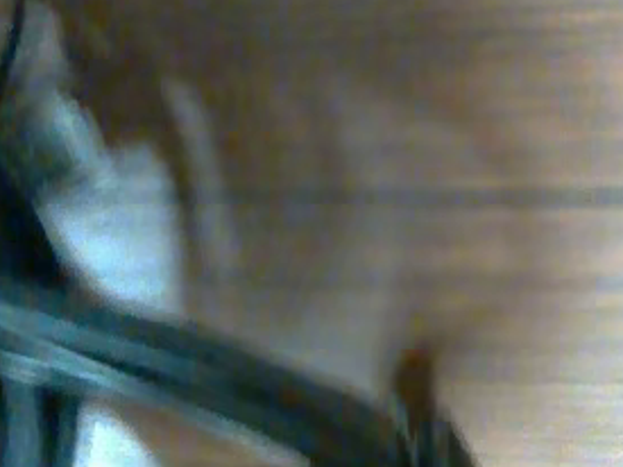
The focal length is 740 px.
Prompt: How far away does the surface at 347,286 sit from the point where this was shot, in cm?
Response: 9.6 cm.

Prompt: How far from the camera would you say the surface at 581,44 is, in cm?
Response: 7.6 cm.

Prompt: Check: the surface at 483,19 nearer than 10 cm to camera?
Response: Yes.

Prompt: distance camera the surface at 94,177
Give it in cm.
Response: 10.2 cm.

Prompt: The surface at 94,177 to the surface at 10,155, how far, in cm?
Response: 1.5 cm.

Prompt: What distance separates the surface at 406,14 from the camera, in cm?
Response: 8.1 cm.

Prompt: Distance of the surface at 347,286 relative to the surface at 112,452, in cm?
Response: 4.7 cm.

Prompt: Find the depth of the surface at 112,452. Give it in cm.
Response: 11.7 cm.

